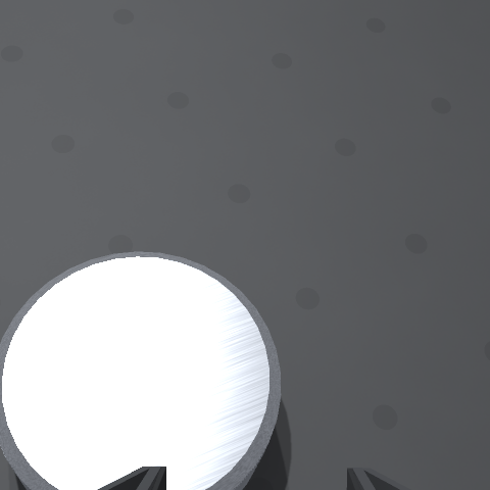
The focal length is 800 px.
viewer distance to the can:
0.23 m
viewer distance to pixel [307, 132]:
0.33 m
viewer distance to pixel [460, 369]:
0.28 m
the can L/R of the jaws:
left
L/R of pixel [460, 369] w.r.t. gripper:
right
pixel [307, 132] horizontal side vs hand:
right
